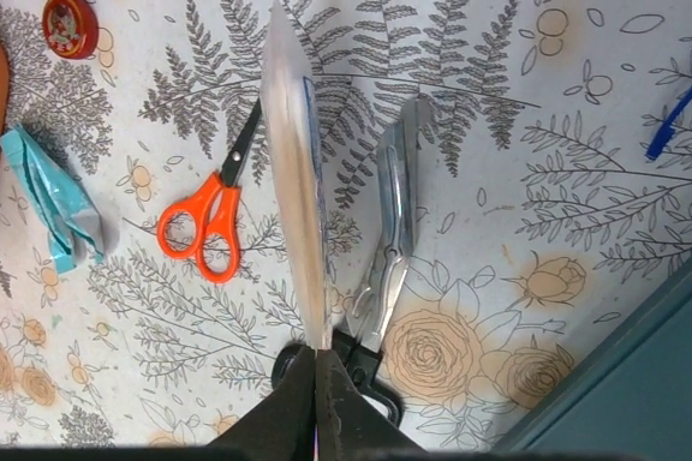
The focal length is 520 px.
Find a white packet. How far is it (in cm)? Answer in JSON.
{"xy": [288, 89], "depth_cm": 12.8}
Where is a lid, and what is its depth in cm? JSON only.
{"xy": [77, 27], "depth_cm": 22.0}
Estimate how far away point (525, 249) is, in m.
0.184
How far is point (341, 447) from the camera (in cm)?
7.8
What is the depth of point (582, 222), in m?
0.174
